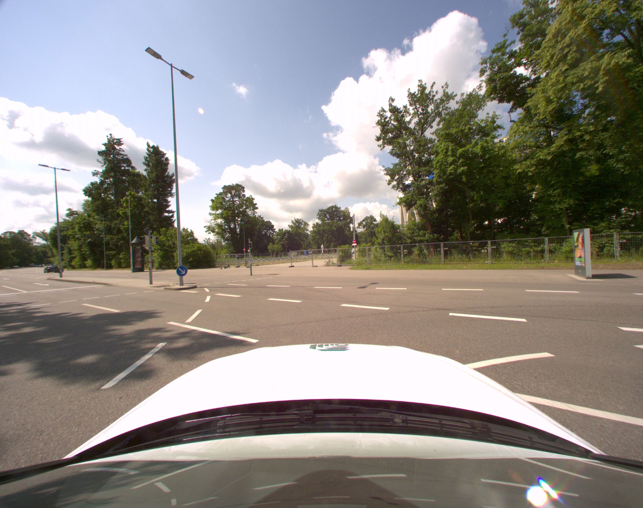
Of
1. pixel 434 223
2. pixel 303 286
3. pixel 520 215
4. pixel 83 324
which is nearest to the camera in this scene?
pixel 83 324

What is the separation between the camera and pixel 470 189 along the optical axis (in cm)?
2313

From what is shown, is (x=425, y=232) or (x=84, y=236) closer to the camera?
(x=425, y=232)

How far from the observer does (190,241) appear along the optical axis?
39003 millimetres

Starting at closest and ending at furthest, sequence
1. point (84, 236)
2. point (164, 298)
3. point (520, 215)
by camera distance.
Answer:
point (164, 298)
point (520, 215)
point (84, 236)

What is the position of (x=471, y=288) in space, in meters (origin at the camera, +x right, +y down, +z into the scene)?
(5.98, 1.46, 9.88)

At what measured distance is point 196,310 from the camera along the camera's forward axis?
738 centimetres

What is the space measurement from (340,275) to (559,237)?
18032 millimetres

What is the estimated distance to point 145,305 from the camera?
8.32 m

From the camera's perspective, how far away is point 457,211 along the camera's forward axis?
77.1ft

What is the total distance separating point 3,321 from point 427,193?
25105mm

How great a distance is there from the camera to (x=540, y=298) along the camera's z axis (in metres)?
7.50

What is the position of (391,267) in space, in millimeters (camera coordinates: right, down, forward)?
(5783, 1300, 21391)

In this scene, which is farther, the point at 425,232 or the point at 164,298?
the point at 425,232

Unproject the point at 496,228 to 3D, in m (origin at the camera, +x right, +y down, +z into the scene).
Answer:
(19.52, -2.72, 27.49)

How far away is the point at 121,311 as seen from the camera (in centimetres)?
741

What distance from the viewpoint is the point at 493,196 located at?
20.3 meters

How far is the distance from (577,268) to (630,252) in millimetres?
6200

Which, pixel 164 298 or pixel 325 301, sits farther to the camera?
pixel 164 298

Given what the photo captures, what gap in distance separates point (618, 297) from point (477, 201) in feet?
57.8

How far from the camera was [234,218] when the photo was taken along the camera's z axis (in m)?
64.5

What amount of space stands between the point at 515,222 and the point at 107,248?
76.3m

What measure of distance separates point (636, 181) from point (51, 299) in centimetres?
3445
